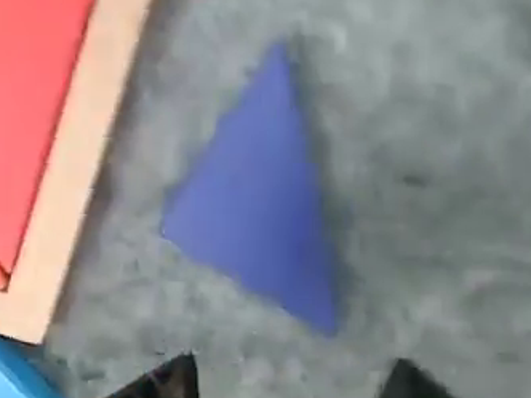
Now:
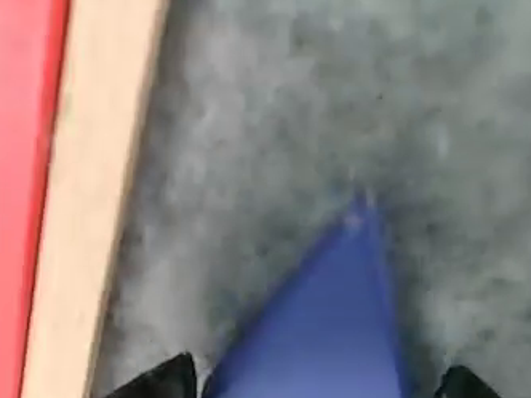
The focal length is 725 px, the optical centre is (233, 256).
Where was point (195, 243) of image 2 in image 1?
[175, 110]
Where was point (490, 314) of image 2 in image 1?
[378, 175]
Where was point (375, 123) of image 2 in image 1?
[300, 19]
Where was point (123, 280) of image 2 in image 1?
[118, 142]
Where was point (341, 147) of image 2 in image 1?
[279, 35]
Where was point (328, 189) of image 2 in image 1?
[270, 67]
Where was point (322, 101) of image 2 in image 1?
[268, 0]
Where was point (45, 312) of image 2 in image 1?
[64, 141]
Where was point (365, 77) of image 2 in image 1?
out of view
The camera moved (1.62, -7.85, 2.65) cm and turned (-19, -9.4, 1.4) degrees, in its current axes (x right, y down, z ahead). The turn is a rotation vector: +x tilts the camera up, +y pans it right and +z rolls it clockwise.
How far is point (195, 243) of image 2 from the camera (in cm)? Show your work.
In image 1: (175, 110)
Lens distortion: small
Without the rotation = (175, 110) rotated by (19, 9.4, -1.4) degrees = (288, -169)
Shift in y = -169 - 243 = -412 px
Pixels from centre = -169 - 256 = -425 px
Depth = (focal length * move down - pixels from centre * move ahead) / shift = (725 * (-7.85) - (-425) * 2.65) / (-412) = (-5691.25 - (-1126.25)) / (-412) = -4565 / (-412) = 11.1 cm
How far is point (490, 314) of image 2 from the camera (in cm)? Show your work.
In image 1: (378, 175)
Lens distortion: small
Without the rotation = (378, 175) rotated by (19, 9.4, -1.4) degrees = (525, -106)
Shift in y = -106 - 314 = -420 px
Pixels from centre = -106 - 256 = -362 px
Depth = (focal length * move down - pixels from centre * move ahead) / shift = (725 * (-7.85) - (-362) * 2.65) / (-420) = (-5691.25 - (-959.3)) / (-420) = -4731.95 / (-420) = 11.3 cm
